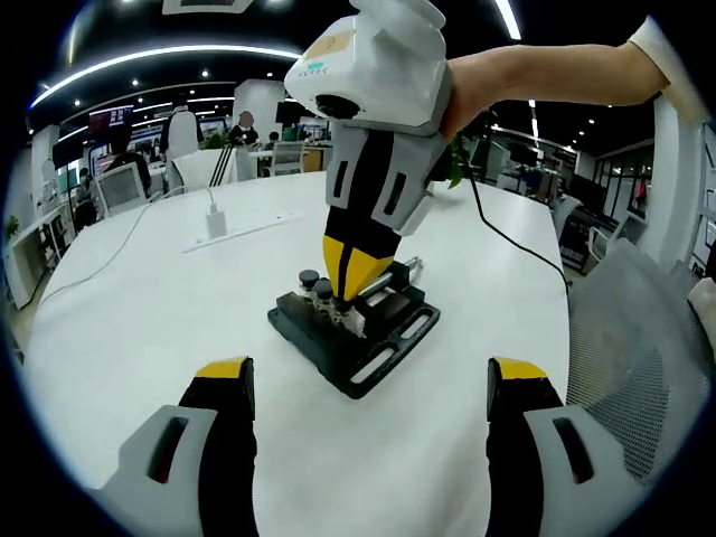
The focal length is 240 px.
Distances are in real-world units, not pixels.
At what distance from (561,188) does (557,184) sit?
0.118 metres

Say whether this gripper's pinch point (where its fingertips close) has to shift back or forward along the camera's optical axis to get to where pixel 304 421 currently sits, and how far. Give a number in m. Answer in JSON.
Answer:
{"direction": "forward", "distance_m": 0.029}

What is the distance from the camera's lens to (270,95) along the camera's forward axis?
4.239 metres

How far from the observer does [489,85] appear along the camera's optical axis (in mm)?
106

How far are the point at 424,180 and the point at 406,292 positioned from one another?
164mm

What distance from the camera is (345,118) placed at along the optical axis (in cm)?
10.6

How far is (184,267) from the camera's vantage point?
0.303 metres

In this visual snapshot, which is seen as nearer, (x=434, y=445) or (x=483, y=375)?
(x=434, y=445)

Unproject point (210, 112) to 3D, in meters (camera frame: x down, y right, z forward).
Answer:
(-3.865, -4.071, 4.311)

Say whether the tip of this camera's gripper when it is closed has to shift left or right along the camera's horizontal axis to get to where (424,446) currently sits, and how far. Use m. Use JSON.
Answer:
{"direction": "right", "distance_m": 0.040}

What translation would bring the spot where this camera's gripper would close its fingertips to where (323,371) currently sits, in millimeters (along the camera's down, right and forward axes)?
(36, -39, 67)

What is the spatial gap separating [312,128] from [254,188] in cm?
528.3

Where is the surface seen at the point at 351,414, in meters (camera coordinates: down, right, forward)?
(0.120, -0.011, 0.155)

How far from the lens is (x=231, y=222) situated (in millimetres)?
489

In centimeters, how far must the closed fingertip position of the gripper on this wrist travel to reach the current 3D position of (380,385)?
8.4

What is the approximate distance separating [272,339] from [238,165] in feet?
3.483

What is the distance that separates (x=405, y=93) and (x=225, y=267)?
344 millimetres

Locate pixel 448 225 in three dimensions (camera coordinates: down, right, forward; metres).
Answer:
(-0.089, 0.213, 0.586)

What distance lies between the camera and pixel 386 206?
0.465 ft

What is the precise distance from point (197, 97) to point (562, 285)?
7.094 metres

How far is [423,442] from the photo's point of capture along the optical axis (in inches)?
5.28

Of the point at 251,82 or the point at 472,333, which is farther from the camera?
the point at 251,82

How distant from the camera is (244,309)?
247 millimetres

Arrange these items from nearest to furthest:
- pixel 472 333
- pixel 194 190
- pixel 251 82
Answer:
pixel 472 333, pixel 194 190, pixel 251 82

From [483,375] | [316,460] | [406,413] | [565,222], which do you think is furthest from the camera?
[565,222]

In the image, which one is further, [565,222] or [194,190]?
[565,222]

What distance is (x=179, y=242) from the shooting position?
0.379 meters
